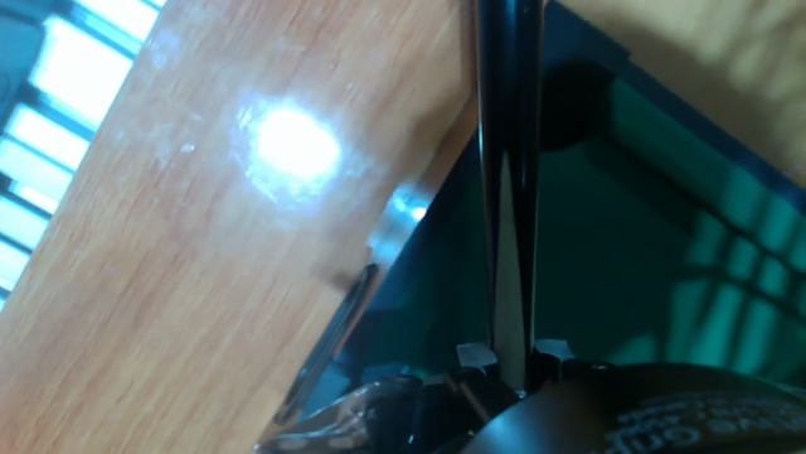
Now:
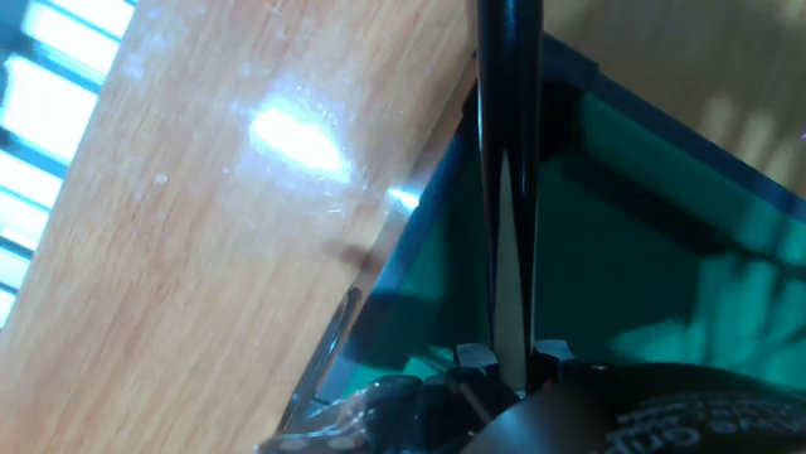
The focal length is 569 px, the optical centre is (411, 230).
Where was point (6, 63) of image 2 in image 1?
[46, 23]
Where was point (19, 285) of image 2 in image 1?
[34, 245]
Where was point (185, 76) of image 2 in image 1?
[221, 48]
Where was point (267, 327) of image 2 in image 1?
[280, 303]
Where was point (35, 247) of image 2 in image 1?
[55, 208]
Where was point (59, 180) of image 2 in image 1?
[86, 142]
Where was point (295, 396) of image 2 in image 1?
[303, 375]
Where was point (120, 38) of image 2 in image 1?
[160, 7]
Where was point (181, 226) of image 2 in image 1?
[204, 195]
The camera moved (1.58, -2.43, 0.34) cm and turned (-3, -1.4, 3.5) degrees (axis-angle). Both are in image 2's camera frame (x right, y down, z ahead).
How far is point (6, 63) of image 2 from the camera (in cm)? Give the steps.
Same point in image 1: (46, 23)
Lens distortion: small
Corrected for the turn = (46, 23) rotated by (3, 1.4, -3.5) degrees = (46, 15)
Shift in y = 15 - 63 = -48 px
Pixels from centre = 15 - 230 = -215 px
Depth = (focal length · move down - pixels from centre · move ahead) / shift = (569 · (-2.43) - (-215) · 0.34) / (-48) = (-1382.67 - (-73.1)) / (-48) = -1309.57 / (-48) = 27.3 cm
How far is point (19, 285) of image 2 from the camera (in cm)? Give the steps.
Same point in image 1: (34, 245)
Lens distortion: small
Corrected for the turn = (34, 245) rotated by (3, 1.4, -3.5) degrees = (55, 237)
Shift in y = 237 - 285 = -48 px
Pixels from centre = 237 - 230 = 7 px
Depth = (focal length · move down - pixels from centre · move ahead) / shift = (569 · (-2.43) - 7 · 0.34) / (-48) = (-1382.67 - 2.38) / (-48) = -1385.05 / (-48) = 28.9 cm
